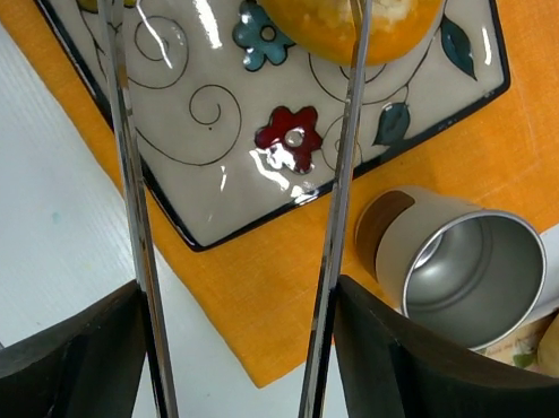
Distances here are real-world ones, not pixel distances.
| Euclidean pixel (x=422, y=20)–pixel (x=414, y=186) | 9.9cm |
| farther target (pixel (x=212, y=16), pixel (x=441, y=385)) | Pixel (x=212, y=16) |
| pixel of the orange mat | (x=266, y=312) |
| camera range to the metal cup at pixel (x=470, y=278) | 27.0cm |
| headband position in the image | Not in view |
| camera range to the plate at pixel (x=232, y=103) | 24.2cm |
